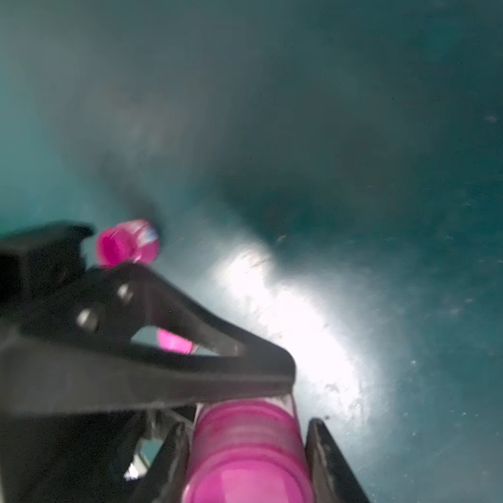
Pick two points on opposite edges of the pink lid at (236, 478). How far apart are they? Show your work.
Physical span: about 2.9 cm
Edges: (187, 484), (309, 471)
Span in the image = sqrt((309 - 187)^2 + (484 - 471)^2) = 123 px
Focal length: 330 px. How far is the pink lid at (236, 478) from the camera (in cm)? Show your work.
Depth = focal length * physical span / span in the image = 330 * 2.9 / 123 = 7.8 cm
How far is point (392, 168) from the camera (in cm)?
17.4
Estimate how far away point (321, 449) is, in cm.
8.1
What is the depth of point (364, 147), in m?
0.178
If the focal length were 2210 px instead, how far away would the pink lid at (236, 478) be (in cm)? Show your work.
Depth = focal length * physical span / span in the image = 2210 * 2.9 / 123 = 52.1 cm
